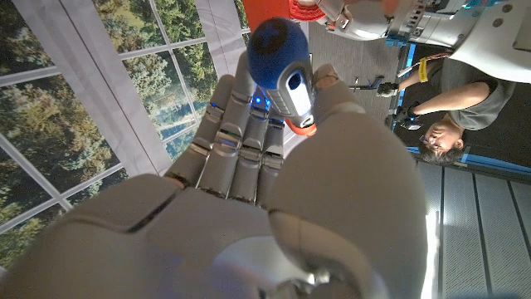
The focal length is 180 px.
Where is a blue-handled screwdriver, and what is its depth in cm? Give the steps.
Location: (282, 75)
Endpoints: (250, 75), (311, 70)
Size in pixels = sqrt((311 - 250)^2 + (75 - 70)^2) = 61 px
Physical size: about 3.1 cm
Distance = focal length * physical size / size in pixels = 180 * 3.1 / 61 = 9.1 cm
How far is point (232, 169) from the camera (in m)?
0.111
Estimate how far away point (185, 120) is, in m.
0.538
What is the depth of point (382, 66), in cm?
164.8
